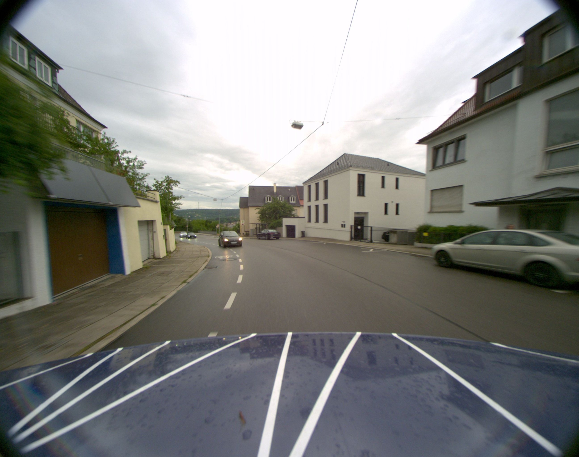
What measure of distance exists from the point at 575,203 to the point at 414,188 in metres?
18.8

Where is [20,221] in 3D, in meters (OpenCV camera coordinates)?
(-5.34, -0.18, 4.03)

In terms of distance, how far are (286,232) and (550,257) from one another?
28795mm

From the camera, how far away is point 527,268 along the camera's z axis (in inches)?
210

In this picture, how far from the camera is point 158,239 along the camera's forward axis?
10.8 meters

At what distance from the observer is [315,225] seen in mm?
27375

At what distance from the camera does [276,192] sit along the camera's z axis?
48291 millimetres

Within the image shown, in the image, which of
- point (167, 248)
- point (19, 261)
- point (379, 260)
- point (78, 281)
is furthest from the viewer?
point (167, 248)

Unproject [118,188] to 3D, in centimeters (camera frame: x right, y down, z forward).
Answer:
(-566, -140, 669)

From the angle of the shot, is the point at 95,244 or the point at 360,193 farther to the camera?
the point at 360,193

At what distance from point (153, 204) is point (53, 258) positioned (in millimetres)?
6176

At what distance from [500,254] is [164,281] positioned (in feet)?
34.4

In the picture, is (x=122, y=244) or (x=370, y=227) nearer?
(x=122, y=244)

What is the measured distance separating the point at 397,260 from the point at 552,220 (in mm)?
5806

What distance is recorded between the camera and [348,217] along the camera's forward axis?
21.1 m

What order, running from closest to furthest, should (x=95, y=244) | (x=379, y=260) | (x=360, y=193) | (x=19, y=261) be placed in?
(x=19, y=261) → (x=95, y=244) → (x=379, y=260) → (x=360, y=193)

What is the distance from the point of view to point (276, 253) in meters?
13.1

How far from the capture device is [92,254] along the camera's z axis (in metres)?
6.29

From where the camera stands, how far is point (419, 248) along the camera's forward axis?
1402cm

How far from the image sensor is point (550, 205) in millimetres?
7293

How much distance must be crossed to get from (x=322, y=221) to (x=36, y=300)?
23496mm

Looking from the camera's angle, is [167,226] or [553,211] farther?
[167,226]

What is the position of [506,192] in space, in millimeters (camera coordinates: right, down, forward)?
(10796, -1900, 10158)
